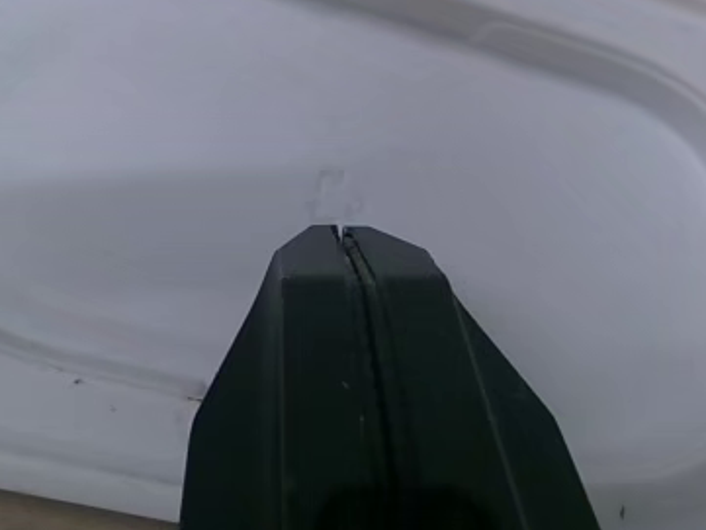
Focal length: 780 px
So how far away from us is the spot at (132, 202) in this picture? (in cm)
Roughly 10.1 centimeters from the viewpoint.
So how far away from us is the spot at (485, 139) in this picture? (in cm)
Roughly 11.8 centimeters from the viewpoint.
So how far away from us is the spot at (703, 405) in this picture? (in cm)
Roughly 11.8 centimeters from the viewpoint.
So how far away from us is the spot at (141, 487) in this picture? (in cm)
Roughly 9.0 centimeters from the viewpoint.
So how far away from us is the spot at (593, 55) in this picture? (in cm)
Roughly 12.2 centimeters from the viewpoint.
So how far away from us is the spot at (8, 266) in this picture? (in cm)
Roughly 9.5 centimeters from the viewpoint.
